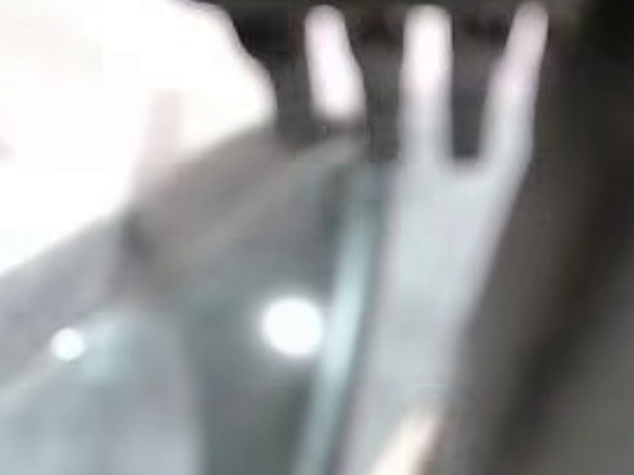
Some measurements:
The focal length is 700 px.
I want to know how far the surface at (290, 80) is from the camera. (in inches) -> Depth: 6.0 inches.
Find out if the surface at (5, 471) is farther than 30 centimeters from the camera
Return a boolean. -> False
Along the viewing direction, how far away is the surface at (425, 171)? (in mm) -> 317 millimeters or so.
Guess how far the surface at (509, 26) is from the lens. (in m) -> That's 0.122 meters.
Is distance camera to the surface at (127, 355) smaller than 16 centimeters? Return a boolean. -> False
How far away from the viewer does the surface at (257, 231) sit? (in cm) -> I'd estimate 27.6 centimeters.
